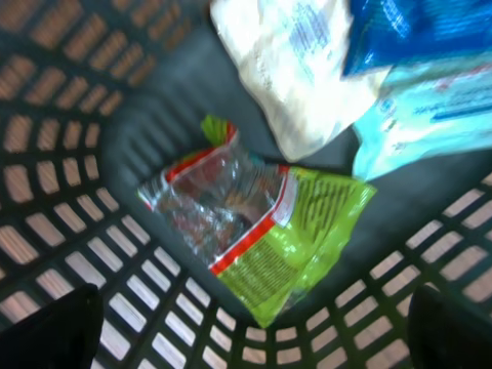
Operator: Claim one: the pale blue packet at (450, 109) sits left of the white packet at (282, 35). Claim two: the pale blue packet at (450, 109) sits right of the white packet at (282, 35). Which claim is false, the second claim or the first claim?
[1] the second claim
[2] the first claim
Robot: [2] the first claim
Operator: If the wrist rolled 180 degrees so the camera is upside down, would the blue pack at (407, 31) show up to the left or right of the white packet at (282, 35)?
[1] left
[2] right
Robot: [1] left
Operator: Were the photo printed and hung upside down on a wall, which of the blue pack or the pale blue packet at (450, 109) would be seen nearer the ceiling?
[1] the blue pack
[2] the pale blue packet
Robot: [2] the pale blue packet
